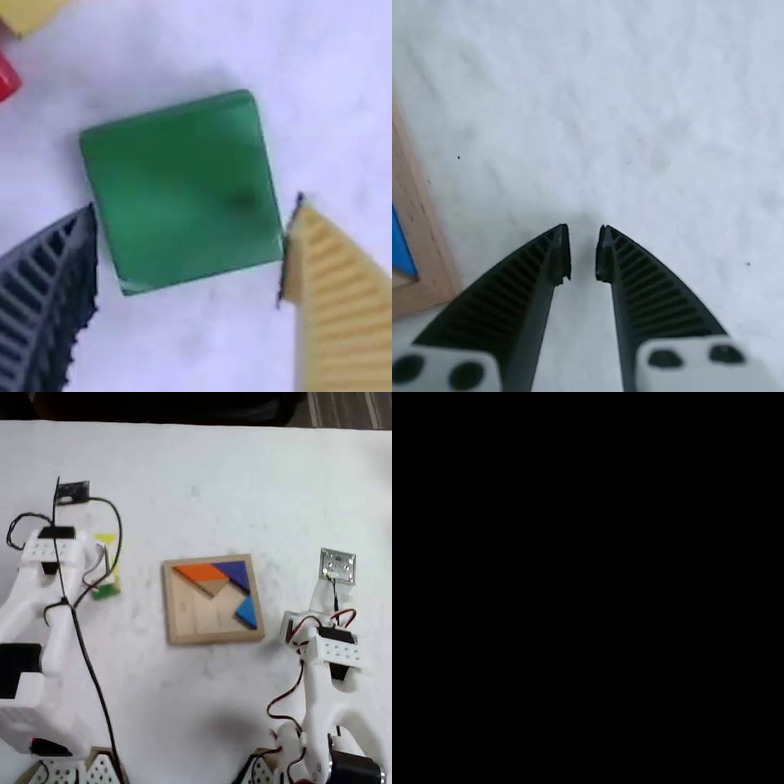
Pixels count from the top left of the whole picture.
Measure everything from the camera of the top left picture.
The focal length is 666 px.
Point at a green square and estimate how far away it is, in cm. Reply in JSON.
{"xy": [181, 187], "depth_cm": 13.3}
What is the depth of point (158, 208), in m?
0.134
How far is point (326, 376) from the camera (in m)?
0.088
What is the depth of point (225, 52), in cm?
13.6
